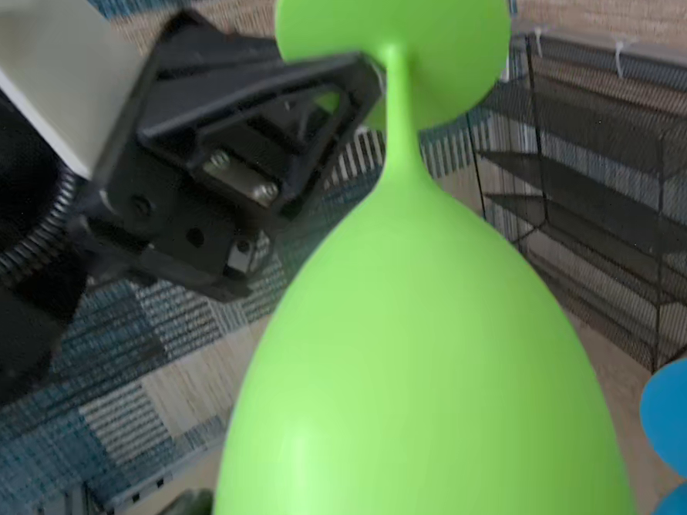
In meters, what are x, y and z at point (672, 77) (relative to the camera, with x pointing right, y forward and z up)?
(0.346, 0.480, 0.179)

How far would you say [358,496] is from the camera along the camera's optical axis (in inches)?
3.00

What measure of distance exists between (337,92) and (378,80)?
0.047 ft

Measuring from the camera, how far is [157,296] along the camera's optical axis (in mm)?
743

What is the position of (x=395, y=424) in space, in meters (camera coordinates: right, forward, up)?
(0.008, 0.079, -0.023)

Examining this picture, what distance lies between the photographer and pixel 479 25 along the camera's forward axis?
0.15 metres

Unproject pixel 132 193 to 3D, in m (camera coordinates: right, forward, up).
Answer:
(-0.065, 0.192, 0.020)

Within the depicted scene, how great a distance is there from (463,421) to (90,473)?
0.84 m

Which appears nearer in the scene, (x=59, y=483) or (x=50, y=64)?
(x=50, y=64)

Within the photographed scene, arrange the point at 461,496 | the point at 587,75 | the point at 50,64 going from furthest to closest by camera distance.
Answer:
the point at 587,75, the point at 50,64, the point at 461,496

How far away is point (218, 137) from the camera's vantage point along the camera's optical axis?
7.65 inches

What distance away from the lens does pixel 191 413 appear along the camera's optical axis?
833 millimetres

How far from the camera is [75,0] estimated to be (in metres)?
0.20

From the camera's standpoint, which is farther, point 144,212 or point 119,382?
point 119,382

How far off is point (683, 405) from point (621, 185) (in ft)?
1.67

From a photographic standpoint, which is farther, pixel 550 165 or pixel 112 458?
pixel 112 458

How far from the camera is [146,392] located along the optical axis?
791mm

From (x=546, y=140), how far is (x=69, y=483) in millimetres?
786

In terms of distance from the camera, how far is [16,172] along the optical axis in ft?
0.85

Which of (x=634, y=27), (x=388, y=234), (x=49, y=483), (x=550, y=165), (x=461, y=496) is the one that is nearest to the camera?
(x=461, y=496)

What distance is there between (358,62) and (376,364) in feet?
0.35

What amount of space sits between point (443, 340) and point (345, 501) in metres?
0.03

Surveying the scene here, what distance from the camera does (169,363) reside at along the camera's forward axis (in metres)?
0.79
